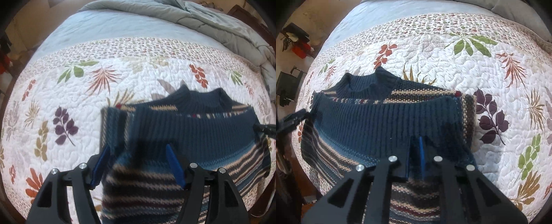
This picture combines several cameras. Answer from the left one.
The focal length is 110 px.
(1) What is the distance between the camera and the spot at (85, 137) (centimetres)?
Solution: The spot at (85, 137) sits about 18.5 centimeters away.
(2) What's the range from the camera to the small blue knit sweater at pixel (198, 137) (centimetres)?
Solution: Close to 15.8 centimeters.
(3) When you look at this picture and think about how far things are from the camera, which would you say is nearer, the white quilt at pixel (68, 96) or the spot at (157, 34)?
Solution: The white quilt at pixel (68, 96), it seems.
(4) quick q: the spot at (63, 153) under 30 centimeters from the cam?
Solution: Yes
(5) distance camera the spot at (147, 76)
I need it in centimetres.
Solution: 24.7 centimeters or so.
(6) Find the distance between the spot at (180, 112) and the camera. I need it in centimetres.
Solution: Roughly 18.8 centimeters from the viewpoint.
